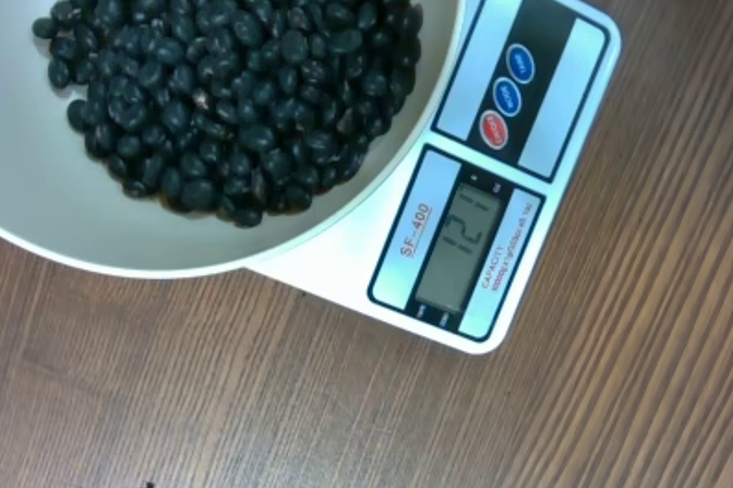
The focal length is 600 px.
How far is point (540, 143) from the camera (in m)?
0.251
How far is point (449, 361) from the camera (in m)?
0.275
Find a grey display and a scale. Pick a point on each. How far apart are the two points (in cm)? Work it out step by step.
Grey display: pixel (471, 220), depth ≈ 25.2 cm
Scale: pixel (425, 259), depth ≈ 25.1 cm
Gap in the image plane ≈ 2.5 cm
Depth gap = 25.2 - 25.1 = 0.1 cm
Distance = sqrt(gap in the image plane^2 + depth gap^2) = sqrt(2.5^2 + 0.1^2) = 2.5 cm
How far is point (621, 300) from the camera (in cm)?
27.6
